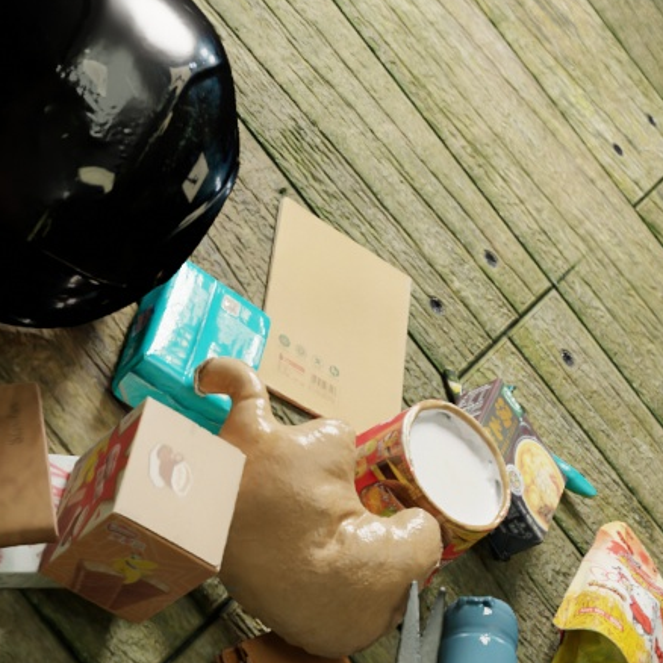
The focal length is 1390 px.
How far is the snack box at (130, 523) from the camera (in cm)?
86.1
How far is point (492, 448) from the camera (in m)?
1.198
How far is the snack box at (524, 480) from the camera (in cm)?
116.8
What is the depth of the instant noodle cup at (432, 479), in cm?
106.0
